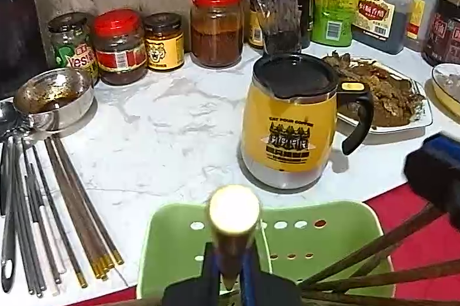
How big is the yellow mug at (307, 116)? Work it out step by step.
True span ≈ 14.4 cm
Edge pixels: (291, 188), (320, 60)
Span in pixels = √((320 - 291)² + (188 - 60)²) = 131 px
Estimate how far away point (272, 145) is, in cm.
36.1
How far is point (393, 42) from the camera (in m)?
0.678
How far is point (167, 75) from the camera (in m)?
0.603
